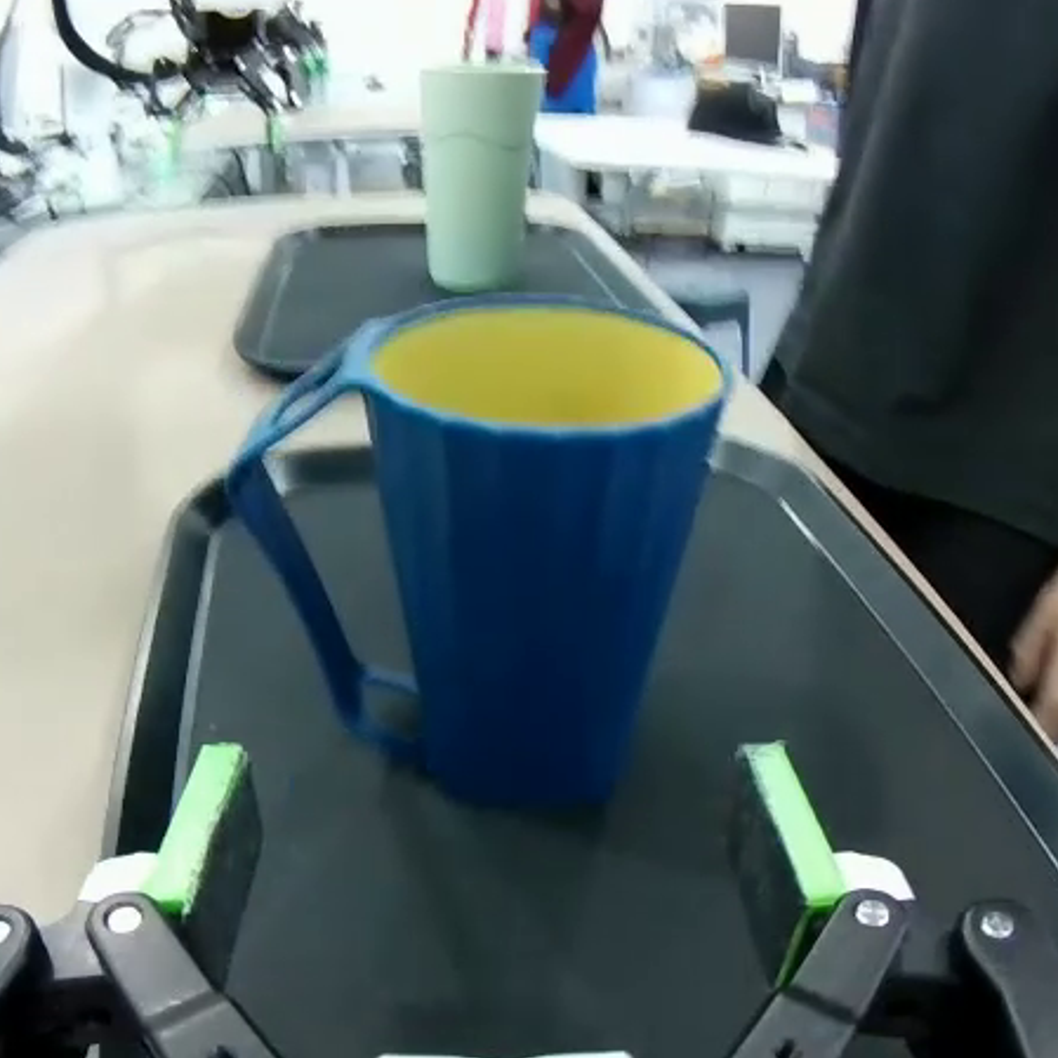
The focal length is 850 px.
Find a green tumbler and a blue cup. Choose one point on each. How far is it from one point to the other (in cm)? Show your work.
Green tumbler: at (477, 140), depth ≈ 53.1 cm
Blue cup: at (536, 543), depth ≈ 16.1 cm
Offset across the image ≈ 25.7 cm
Depth offset = 53.1 - 16.1 = 37.0 cm
Straight-line distance = √(offset across the image² + depth offset²) = √(25.7² + 37.0²) = 45.0 cm
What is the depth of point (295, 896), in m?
0.194
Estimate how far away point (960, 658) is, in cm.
26.3
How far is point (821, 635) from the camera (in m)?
0.287
